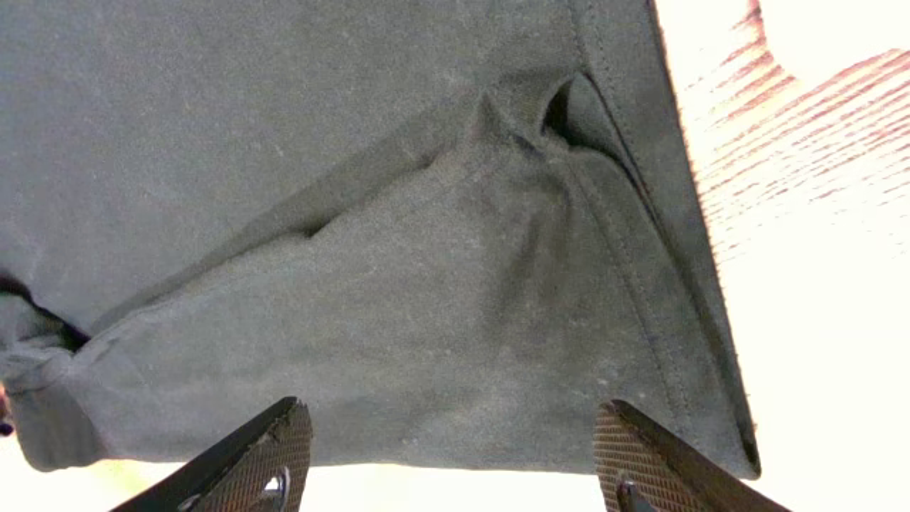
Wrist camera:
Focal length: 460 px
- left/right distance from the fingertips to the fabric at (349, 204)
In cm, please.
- 4.1 cm to the left, more or less.
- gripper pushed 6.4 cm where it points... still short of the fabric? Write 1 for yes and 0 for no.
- 1
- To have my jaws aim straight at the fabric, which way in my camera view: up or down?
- Head up to aim at the fabric.
